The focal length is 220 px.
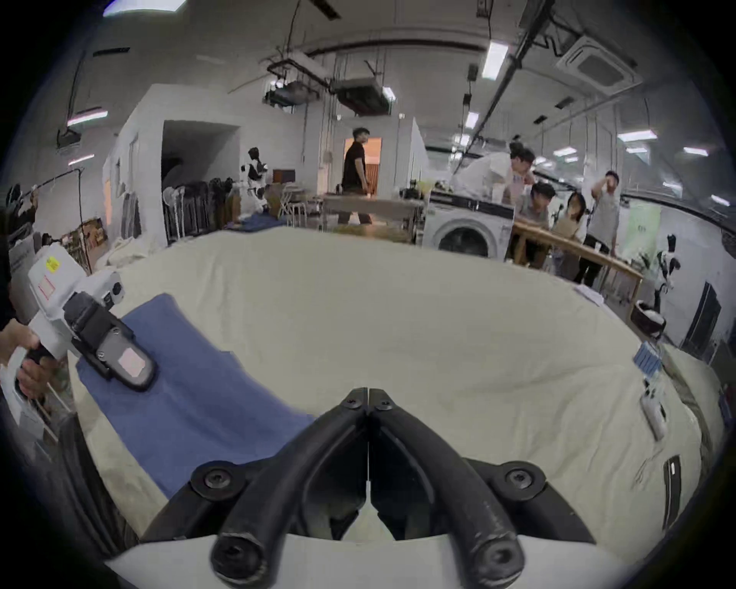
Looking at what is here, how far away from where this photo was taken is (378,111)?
456.5 centimetres

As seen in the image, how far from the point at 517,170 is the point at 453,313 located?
6.340ft

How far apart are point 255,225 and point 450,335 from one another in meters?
1.03

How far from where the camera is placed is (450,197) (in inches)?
48.04

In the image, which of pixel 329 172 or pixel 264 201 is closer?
pixel 264 201

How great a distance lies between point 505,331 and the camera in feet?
1.23

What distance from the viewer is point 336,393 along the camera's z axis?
238 millimetres

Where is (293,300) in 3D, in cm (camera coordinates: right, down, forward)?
(-14.8, 1.1, 41.7)

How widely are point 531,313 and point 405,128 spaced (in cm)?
645.3

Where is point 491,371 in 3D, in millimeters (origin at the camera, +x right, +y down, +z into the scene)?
(185, 114, 280)

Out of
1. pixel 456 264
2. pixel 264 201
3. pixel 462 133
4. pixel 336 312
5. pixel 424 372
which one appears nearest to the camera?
pixel 424 372

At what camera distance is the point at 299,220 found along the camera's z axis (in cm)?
433.0

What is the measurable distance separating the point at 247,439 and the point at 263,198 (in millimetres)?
4087

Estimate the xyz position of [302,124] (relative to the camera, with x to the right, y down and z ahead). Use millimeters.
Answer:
(-1851, -4789, 4749)

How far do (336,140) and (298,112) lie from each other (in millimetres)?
1468

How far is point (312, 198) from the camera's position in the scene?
4.967ft

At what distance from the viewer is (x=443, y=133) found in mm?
6041

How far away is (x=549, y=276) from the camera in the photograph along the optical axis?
780 mm

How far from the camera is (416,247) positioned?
3.073 ft

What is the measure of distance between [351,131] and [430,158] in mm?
3145

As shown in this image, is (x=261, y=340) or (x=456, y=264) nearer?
(x=261, y=340)

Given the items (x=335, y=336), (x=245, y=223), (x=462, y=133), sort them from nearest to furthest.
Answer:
(x=335, y=336), (x=245, y=223), (x=462, y=133)
